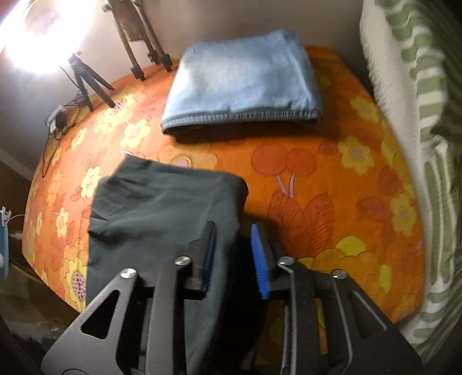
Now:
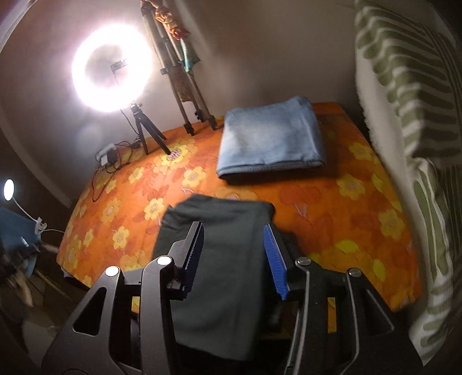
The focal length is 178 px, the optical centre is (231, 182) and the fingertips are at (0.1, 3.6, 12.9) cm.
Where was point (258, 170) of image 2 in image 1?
[220, 121]
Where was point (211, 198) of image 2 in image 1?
[152, 163]
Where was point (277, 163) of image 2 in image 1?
[249, 111]
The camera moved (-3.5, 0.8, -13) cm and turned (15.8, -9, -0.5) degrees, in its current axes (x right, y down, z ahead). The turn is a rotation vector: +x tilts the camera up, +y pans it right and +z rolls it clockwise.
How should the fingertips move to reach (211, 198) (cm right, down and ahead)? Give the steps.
Same point in image 1: (152, 163)
Lens distortion: too large to triangulate
Depth ~ 36.5 cm
Right of the camera = (x - centre x) * depth / focal length = (211 - 231) * 36.5 / 178 = -4.1 cm
Down from the camera = (y - centre y) * depth / focal length = (198 - 182) * 36.5 / 178 = 3.3 cm
From the fingertips = (right, down, depth) - fingertips = (-4.1, 3.3, 36.5) - (0.1, 3.6, 12.9) = (-4.2, -0.3, 23.6) cm
Between the fingers? no
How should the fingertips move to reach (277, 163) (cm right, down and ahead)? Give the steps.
Same point in image 1: (249, 111)
Lens distortion: small
Without the rotation = (249, 111) rotated by (-15.8, 9, 0.5) degrees = (276, 163)
Parallax in x = 276 - 277 = -1 px, too small to triangulate
Depth ~ 36.9 cm
Right of the camera ~ 9.7 cm
Down from the camera ~ -3.9 cm
From the fingertips = (right, down, depth) - fingertips = (9.7, -3.9, 36.9) - (0.1, 3.6, 12.9) = (9.6, -7.5, 24.0) cm
Between the fingers? no
